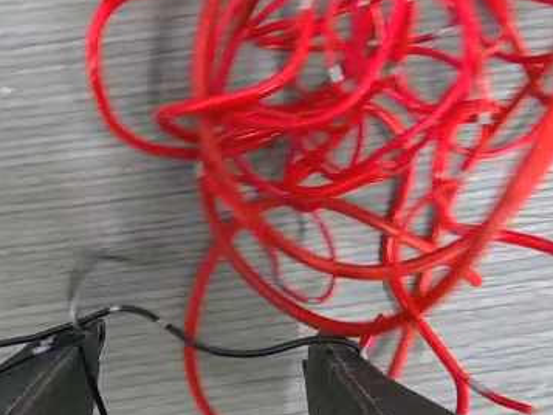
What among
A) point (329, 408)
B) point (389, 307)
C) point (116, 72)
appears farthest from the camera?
point (389, 307)

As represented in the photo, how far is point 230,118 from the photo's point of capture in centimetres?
13.5

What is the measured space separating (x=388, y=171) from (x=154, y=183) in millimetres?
57

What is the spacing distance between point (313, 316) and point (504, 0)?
89mm

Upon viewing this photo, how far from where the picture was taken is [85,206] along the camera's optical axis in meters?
0.146

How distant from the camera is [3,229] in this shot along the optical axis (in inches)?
5.61

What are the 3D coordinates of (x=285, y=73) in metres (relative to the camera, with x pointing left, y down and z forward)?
(-0.002, -0.028, 0.131)

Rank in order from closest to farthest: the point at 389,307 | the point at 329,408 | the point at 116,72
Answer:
the point at 329,408
the point at 116,72
the point at 389,307

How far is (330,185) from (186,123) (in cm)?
3.7

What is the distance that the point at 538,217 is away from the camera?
0.555 feet

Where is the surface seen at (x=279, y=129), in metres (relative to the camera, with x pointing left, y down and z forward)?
(0.000, -0.017, 0.137)

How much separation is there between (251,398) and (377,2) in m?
0.103

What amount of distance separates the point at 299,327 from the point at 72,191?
0.068 meters

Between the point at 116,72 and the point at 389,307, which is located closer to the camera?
the point at 116,72

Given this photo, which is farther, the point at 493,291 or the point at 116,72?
the point at 493,291

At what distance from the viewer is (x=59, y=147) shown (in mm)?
143

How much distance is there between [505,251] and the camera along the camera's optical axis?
17.0cm

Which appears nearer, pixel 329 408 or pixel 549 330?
pixel 329 408

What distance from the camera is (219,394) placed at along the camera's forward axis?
0.523 feet

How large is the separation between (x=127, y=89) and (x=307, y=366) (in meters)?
0.081

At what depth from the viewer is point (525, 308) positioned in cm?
17.4

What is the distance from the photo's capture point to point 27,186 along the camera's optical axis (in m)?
0.142

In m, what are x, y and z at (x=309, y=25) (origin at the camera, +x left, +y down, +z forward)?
(-0.006, -0.036, 0.128)
